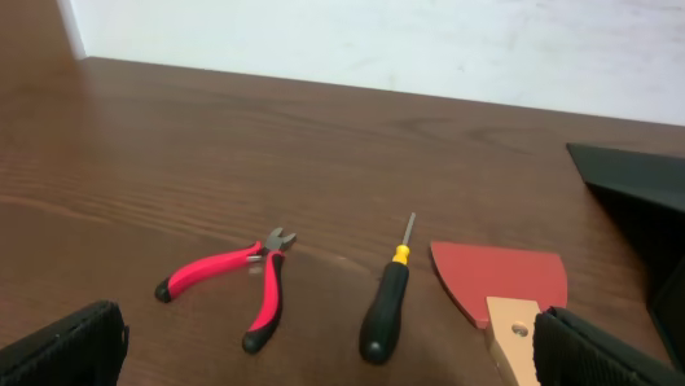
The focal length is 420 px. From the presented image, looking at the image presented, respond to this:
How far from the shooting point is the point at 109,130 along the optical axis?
481 mm

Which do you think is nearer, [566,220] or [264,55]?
[566,220]

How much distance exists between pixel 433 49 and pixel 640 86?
261 millimetres

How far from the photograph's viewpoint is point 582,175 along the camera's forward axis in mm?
438

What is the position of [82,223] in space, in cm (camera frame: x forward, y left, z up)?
(35.0, 22.1, -2.6)

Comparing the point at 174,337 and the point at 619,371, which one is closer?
the point at 619,371

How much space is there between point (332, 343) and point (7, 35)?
1.939 feet

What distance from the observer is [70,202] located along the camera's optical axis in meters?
0.371

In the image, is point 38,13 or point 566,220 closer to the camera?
point 566,220

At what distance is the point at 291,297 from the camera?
29.8cm

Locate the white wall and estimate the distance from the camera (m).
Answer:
[434, 11], 0.523 m

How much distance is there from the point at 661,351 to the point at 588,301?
0.159 ft

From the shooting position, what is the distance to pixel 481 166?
44.9 centimetres

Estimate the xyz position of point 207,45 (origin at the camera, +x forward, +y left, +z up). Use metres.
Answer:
(0.614, 0.201, 0.220)

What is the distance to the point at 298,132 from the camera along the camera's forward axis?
0.494 metres

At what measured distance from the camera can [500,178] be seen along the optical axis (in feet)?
1.418

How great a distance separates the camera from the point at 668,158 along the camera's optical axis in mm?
472

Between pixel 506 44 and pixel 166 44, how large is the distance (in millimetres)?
489
